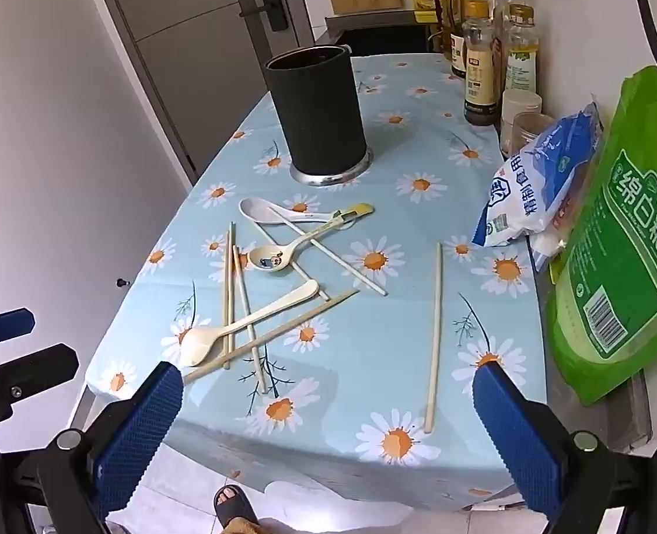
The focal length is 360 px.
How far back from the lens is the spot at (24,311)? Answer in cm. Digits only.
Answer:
18.8
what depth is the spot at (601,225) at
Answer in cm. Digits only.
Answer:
19.6
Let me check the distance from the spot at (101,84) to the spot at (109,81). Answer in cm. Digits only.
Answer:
6.0
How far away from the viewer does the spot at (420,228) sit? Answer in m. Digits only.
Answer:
0.382
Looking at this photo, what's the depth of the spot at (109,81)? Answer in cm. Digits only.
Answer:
133.6
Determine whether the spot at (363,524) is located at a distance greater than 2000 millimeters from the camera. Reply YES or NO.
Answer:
NO
